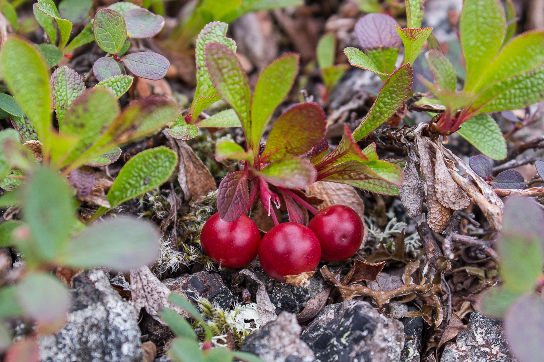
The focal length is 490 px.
Q: How far away from the viewer does the point at 195,265 sit, in cm? Reply in plain English.
A: 8.6 centimeters.
Q: camera to the dark stone at 95,326 distance pls
Report lengths in cm. Reply in plain English.
A: The dark stone at 95,326 sits about 6.8 centimeters away.
Q: Work out how far the cluster of three red berries is from the camera's viewpoint. Report lengths in cm. Reply in plain English.
A: That's 7.4 centimeters.
Q: Can you tell how far the point at 79,60 is from the camera, in cm? Reply in plain English.
A: Approximately 10.6 centimeters.
Q: Can you tell how far the red berry at 289,250 is from the camera, in cm? Reply in plain English.
A: Somewhere near 7.4 centimeters.
Q: If I'm looking through this camera, how far away is the gray rock at 202,288, in cm? Reply in plain English.
A: Somewhere near 7.9 centimeters.
